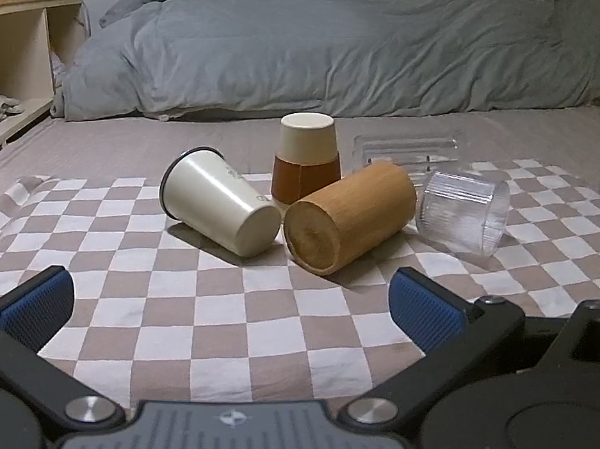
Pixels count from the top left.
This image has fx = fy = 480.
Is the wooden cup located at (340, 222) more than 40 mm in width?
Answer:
yes
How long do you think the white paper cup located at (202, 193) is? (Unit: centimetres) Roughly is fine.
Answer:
about 12 cm
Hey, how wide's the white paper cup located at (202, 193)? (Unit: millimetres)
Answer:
about 65 mm
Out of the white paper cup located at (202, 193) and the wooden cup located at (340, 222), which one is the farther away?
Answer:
the white paper cup
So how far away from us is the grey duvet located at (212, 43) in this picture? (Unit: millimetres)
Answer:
about 1146 mm
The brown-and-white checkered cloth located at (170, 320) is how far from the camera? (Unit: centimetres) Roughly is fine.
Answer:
about 35 cm
